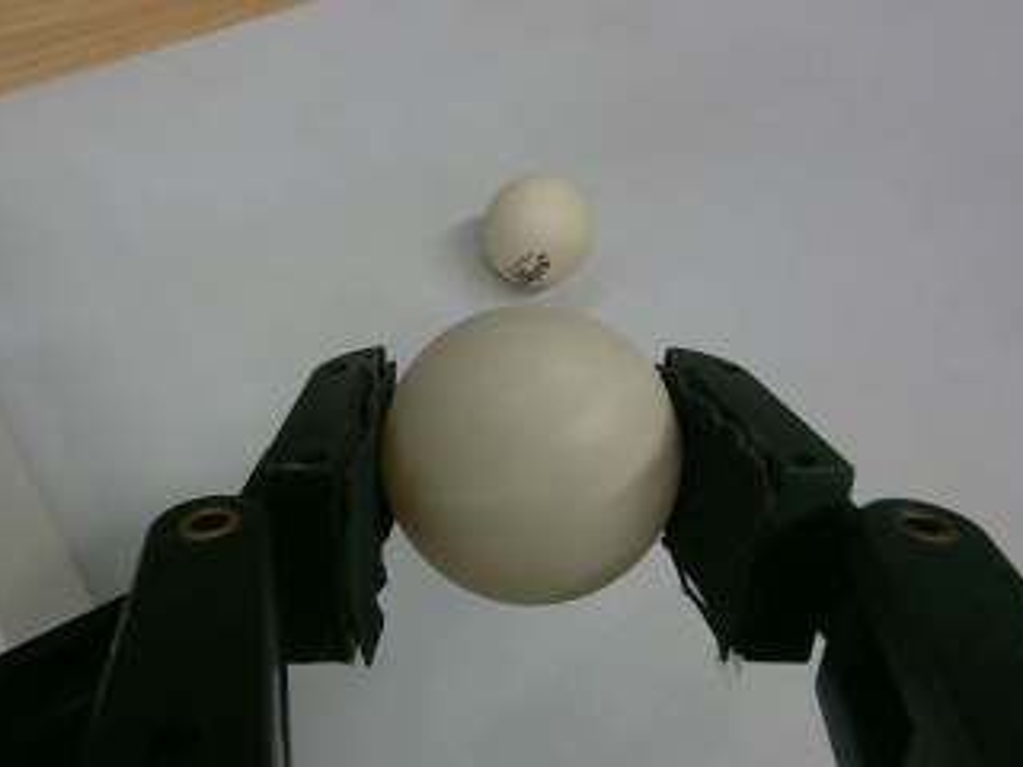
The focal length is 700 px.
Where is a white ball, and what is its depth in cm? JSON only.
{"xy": [538, 215], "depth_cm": 23.8}
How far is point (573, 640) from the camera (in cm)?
20.7
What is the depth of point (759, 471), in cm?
6.7
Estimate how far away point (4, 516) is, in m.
0.147
